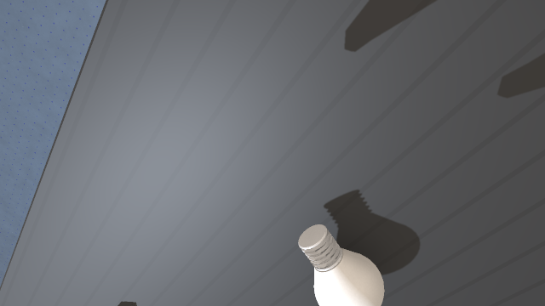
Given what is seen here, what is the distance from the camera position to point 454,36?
150 millimetres

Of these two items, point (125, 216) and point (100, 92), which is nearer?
point (100, 92)

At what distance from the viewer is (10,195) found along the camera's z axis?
1.64 meters

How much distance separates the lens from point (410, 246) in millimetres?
207

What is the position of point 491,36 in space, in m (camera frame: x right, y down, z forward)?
(0.082, -0.043, 0.147)

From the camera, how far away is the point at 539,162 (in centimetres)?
16.7

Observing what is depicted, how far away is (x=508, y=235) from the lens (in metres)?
0.19

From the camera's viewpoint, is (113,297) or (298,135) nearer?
(298,135)

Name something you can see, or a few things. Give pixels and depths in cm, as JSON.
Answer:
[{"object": "bulb", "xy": [341, 271], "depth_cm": 19.3}]

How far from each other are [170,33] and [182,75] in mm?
20

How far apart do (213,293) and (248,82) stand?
0.524ft

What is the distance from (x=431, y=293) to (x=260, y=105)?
14.4cm

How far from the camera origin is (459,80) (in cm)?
15.8

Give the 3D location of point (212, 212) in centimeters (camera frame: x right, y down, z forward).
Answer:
(-3.5, 3.5, 23.0)

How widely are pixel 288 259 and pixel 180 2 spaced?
15.2 cm

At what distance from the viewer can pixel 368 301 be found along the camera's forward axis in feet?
0.63

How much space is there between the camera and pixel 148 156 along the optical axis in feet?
0.72
